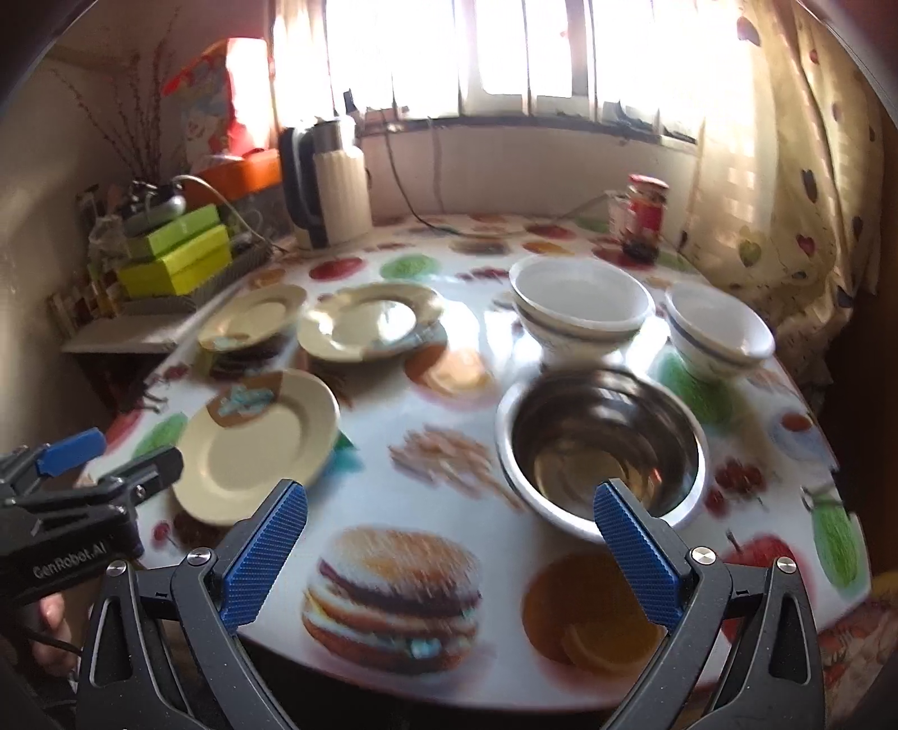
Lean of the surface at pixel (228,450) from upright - 89 degrees
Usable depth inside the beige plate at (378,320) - 1.2 cm
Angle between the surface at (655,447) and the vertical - 44 degrees
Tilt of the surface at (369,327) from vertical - 88 degrees
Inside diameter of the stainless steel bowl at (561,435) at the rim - 11.4 cm
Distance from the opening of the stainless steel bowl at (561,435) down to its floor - 3.7 cm
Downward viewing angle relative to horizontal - 38 degrees
